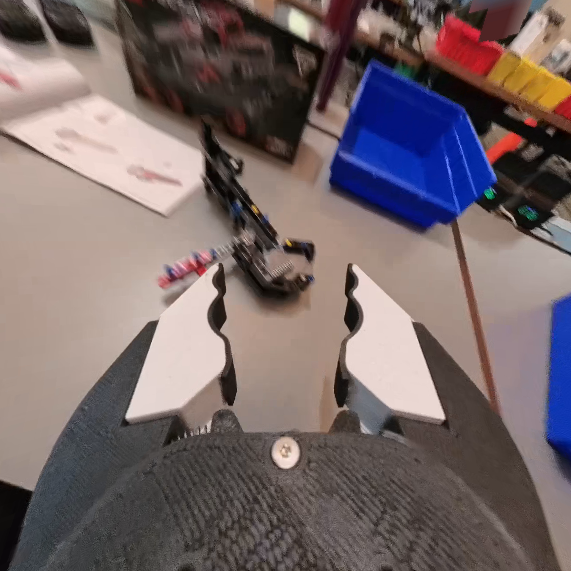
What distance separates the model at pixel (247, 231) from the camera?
9 inches

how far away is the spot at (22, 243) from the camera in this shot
8 inches

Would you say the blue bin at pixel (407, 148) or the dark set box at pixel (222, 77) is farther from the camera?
the blue bin

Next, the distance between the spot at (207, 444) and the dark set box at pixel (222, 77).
16 inches

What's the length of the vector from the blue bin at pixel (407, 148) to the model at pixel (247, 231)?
20 inches

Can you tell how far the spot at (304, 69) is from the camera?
11 inches

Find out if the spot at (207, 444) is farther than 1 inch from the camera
yes

